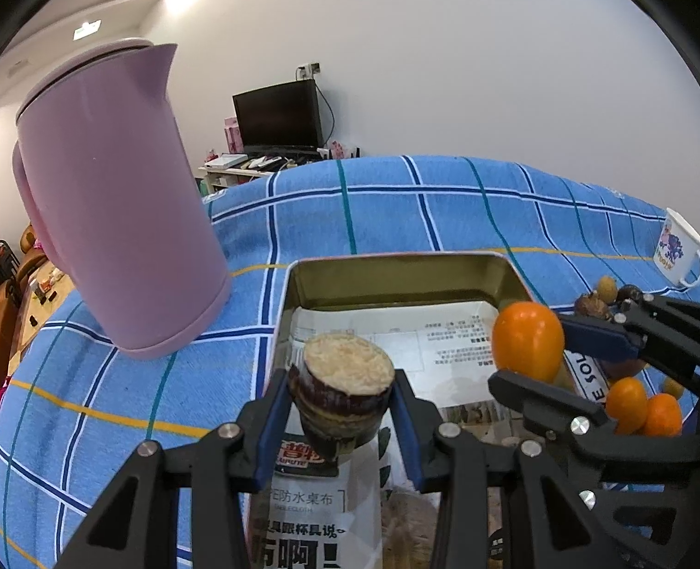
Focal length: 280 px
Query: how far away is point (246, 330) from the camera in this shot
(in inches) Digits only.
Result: 7.8
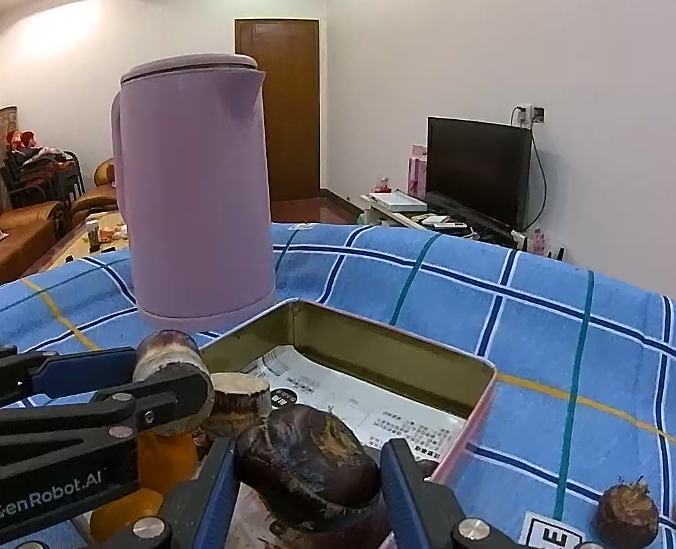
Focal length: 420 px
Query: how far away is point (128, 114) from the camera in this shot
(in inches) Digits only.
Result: 11.2
